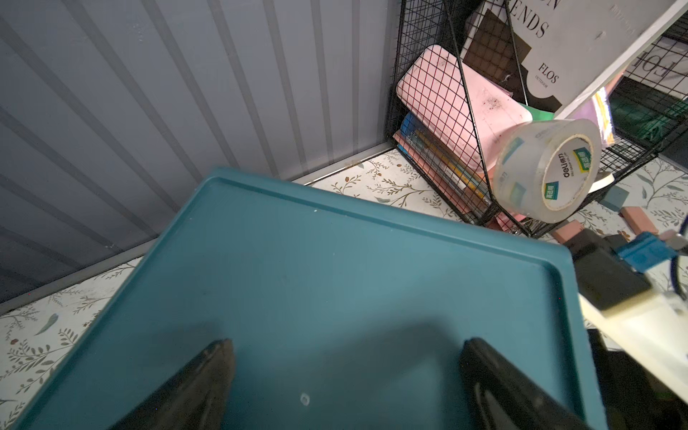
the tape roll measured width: 115 mm
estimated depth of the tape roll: 250 mm
